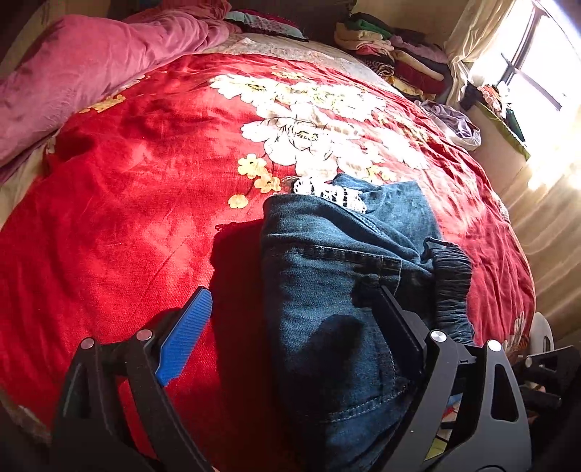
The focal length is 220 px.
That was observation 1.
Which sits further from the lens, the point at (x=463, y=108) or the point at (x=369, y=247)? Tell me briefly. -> Farther: the point at (x=463, y=108)
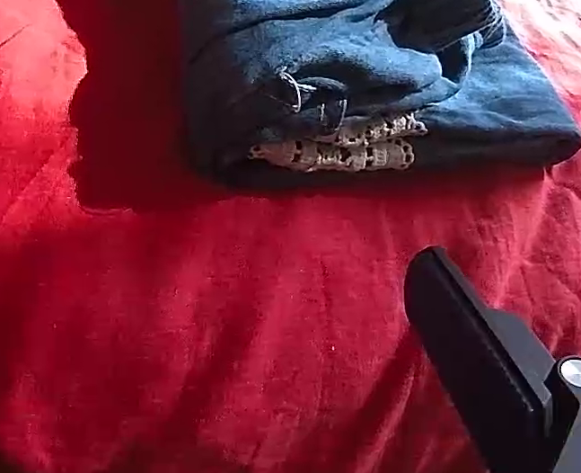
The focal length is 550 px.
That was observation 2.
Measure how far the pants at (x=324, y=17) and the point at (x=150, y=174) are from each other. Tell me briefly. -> About 7.9 centimetres.
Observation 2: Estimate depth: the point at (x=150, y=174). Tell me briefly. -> Roughly 17.8 centimetres.
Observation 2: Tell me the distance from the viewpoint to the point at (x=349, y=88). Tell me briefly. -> Roughly 16.7 centimetres.
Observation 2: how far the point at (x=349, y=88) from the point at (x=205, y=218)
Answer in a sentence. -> I'd say 6.2 centimetres.
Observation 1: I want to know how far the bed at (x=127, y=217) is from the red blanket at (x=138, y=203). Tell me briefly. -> Roughly 1.6 centimetres.
